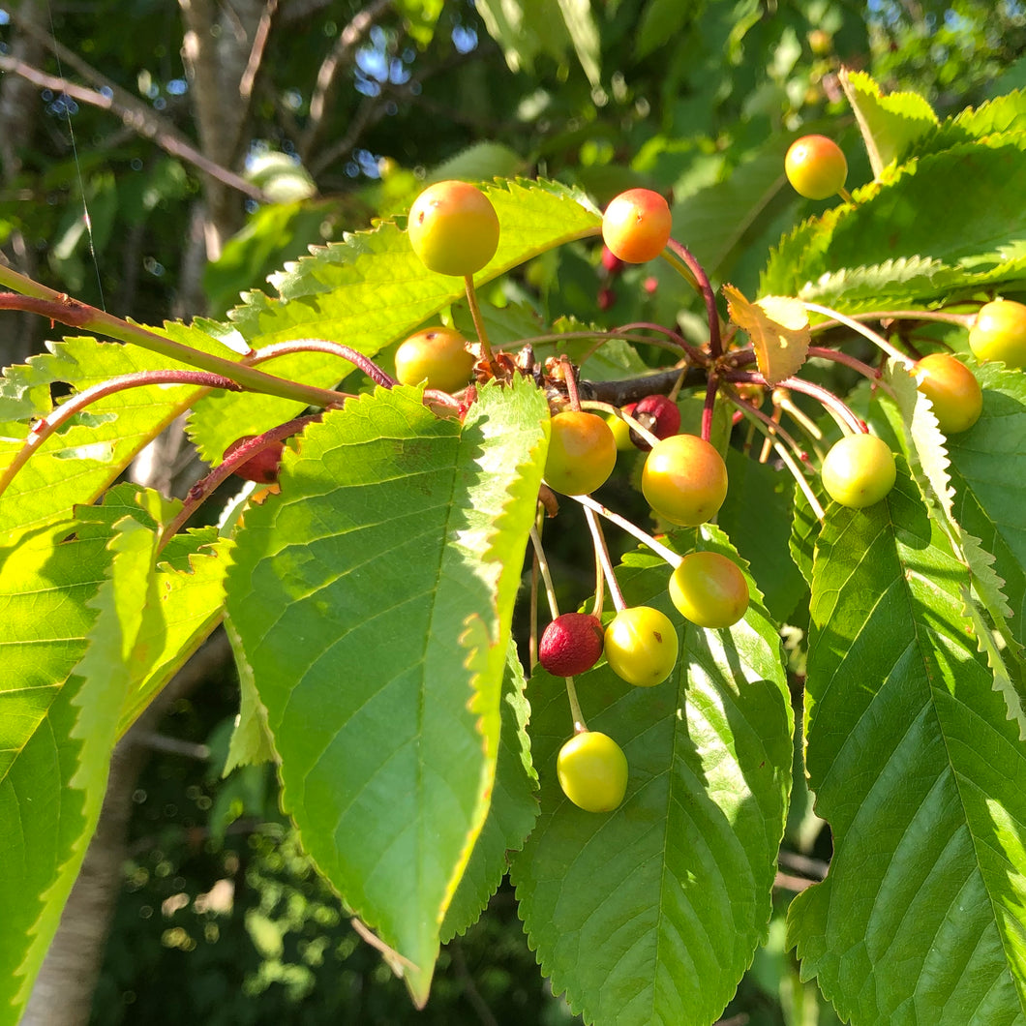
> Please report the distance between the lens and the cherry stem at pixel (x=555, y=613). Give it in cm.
About 17.5 cm from the camera.
